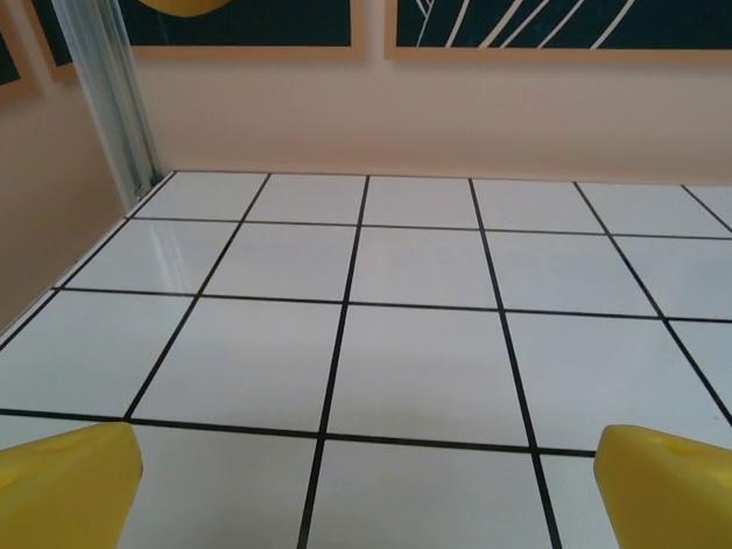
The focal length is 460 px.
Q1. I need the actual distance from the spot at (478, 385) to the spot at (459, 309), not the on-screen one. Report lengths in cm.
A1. 6cm

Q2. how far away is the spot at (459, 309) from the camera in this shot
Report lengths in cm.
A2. 30cm

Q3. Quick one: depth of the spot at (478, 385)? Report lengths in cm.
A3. 24cm

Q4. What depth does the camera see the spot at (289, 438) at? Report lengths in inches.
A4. 9in

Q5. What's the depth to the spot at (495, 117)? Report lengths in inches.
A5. 18in

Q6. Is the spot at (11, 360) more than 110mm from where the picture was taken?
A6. yes

